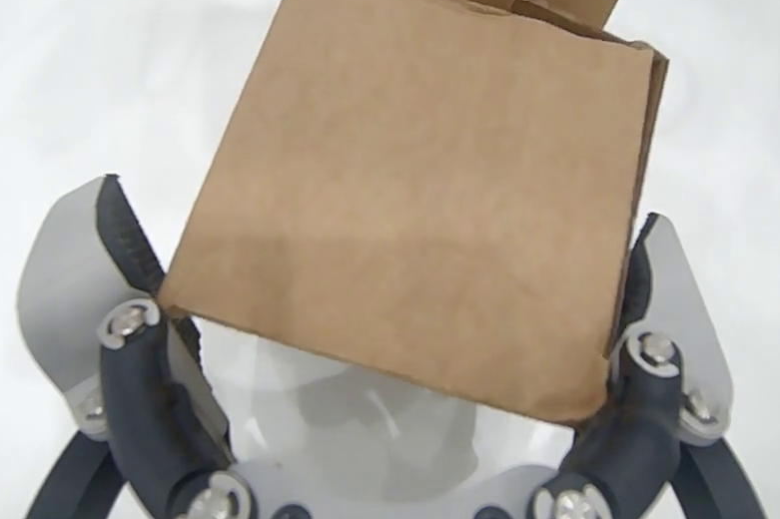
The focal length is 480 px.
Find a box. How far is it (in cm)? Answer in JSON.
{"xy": [419, 194], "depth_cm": 9.3}
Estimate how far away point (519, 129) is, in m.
0.101
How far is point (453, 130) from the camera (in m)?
0.099
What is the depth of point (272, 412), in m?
0.151
